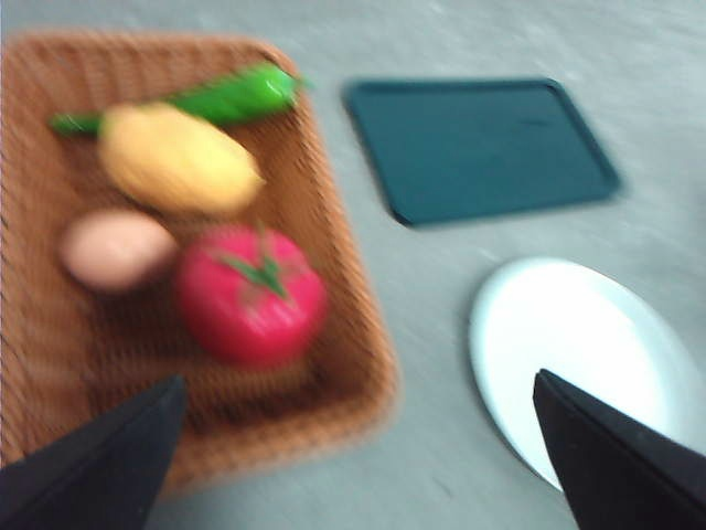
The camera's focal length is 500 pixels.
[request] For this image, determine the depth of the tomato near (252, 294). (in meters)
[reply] approx. 0.269 meters
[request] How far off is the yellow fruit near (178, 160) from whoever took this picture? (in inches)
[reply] approx. 12.2 inches
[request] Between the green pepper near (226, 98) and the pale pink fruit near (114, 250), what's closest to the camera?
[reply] the pale pink fruit
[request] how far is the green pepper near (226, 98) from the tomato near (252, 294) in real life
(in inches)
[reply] approx. 6.5 inches
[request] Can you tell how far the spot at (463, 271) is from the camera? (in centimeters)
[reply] approx. 41.4 centimeters
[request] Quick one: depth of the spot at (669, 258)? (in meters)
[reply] approx. 0.490 meters
